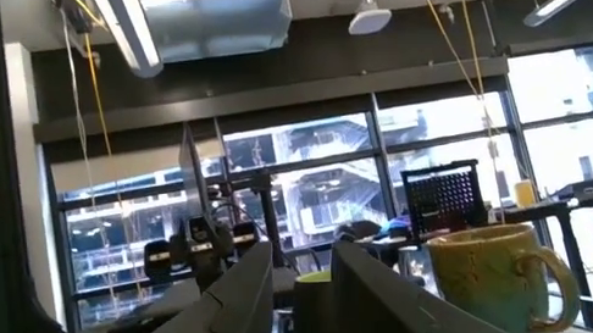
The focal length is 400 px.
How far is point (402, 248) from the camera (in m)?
2.593
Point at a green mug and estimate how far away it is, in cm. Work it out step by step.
Location: (489, 260)
Opposite edges: (441, 292), (570, 271)
Size in the image = sqrt((570 - 441)**2 + (292 - 271)**2) = 131 px
Real size ~ 11.1 cm
Depth = focal length * real size / size in the image = 400 * 11.1 / 131 = 33.9 cm
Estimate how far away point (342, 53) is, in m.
3.900
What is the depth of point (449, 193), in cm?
247.9
